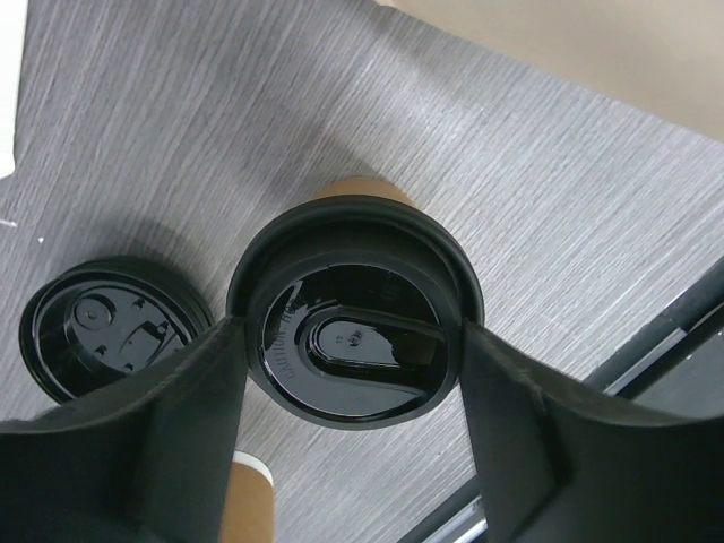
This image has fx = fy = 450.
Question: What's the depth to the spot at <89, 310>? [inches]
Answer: around 8.9 inches

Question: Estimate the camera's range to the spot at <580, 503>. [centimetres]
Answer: around 6.2 centimetres

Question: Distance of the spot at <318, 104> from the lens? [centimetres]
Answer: around 20.8 centimetres

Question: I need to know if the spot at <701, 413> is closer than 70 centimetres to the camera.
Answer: yes

